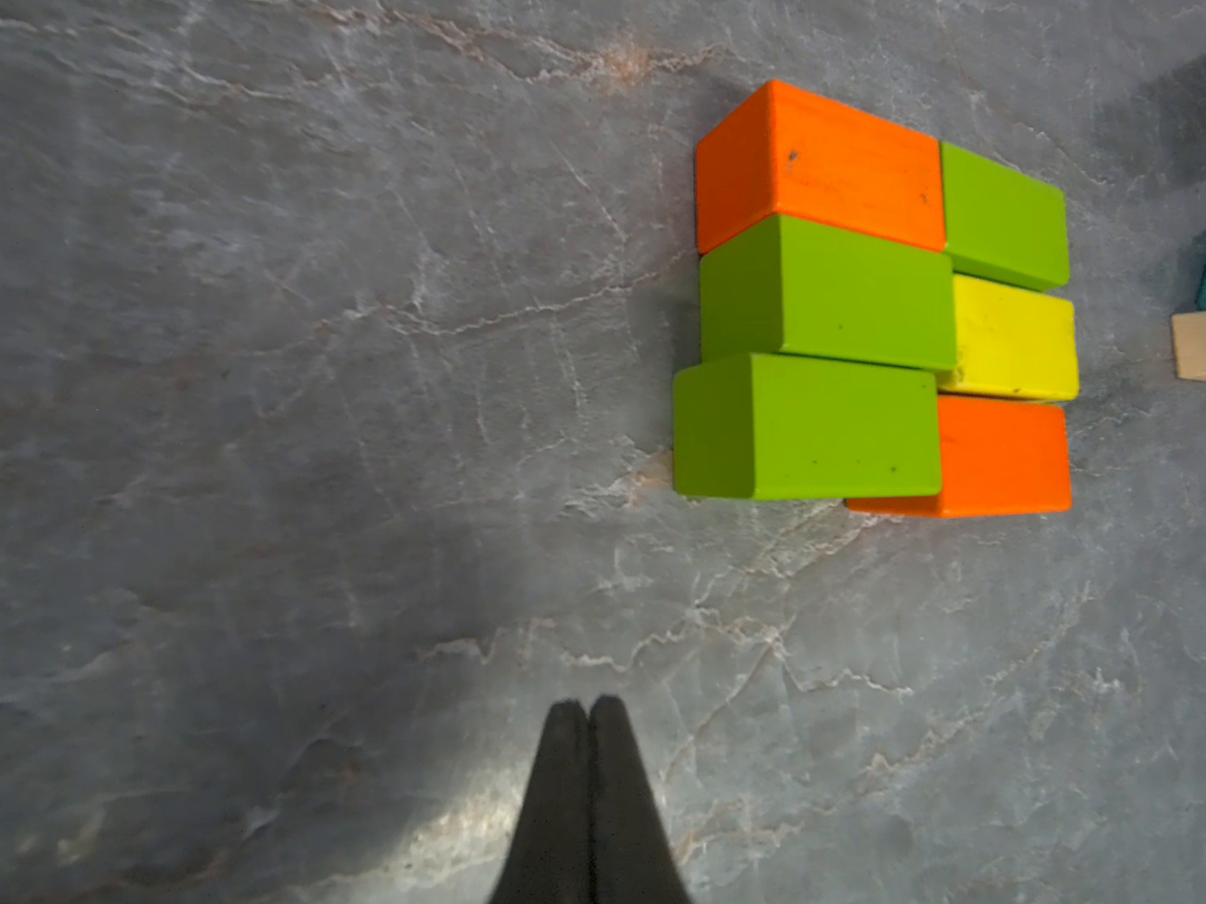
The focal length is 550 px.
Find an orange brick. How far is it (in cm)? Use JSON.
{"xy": [800, 155], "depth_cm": 12.6}
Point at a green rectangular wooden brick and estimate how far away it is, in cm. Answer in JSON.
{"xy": [1005, 213], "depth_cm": 15.8}
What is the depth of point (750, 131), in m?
0.130
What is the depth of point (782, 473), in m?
0.116
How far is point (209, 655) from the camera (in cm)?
9.8
